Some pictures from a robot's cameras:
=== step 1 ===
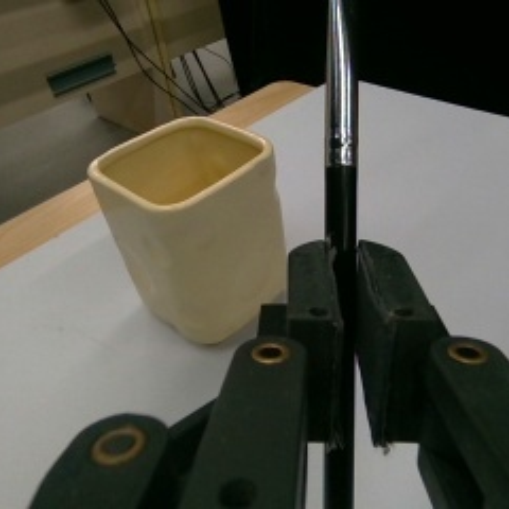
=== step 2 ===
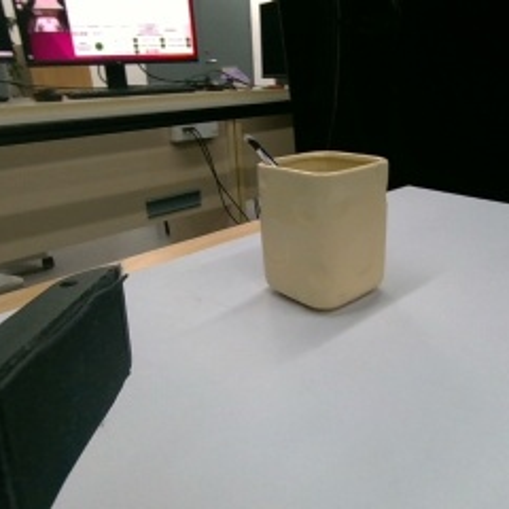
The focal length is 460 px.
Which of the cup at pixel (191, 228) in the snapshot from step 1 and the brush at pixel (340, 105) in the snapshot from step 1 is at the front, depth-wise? brush
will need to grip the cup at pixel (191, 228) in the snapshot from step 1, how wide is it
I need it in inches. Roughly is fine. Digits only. 4
